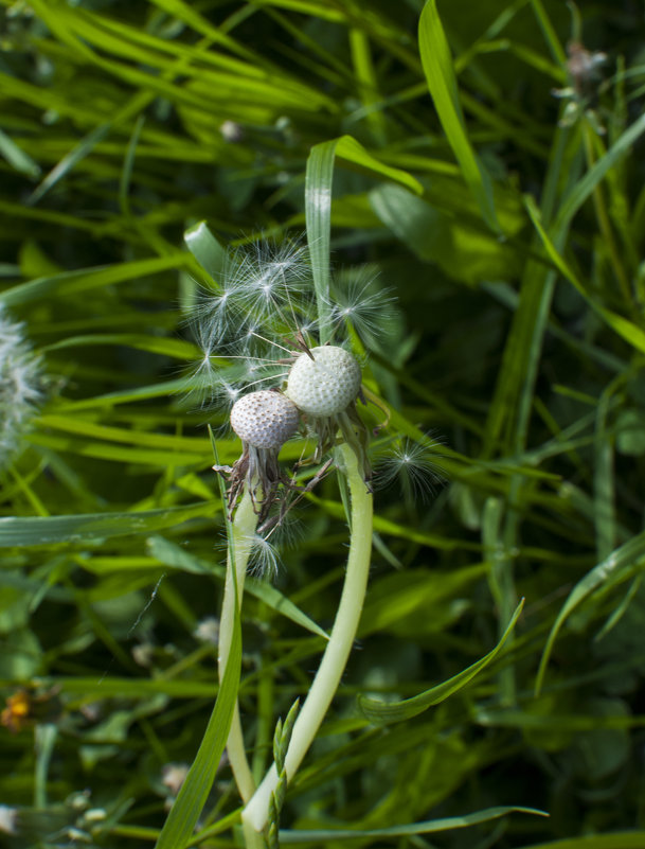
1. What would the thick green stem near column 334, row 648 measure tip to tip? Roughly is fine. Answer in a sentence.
Lengthwise, the thick green stem near column 334, row 648 comes in at around 7 cm.
